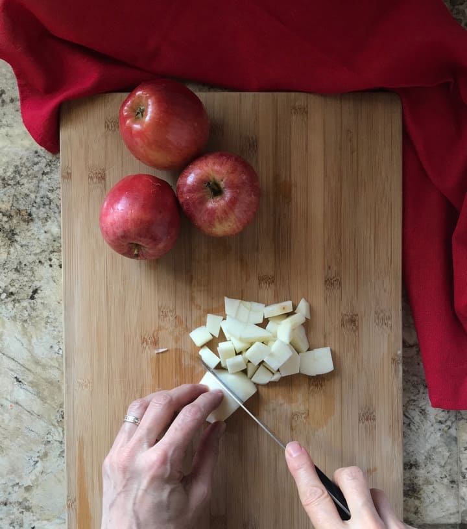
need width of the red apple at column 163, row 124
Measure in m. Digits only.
0.078
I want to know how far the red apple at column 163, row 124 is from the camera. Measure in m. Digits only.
0.639
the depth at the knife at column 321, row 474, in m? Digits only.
0.629
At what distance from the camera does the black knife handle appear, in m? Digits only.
0.617
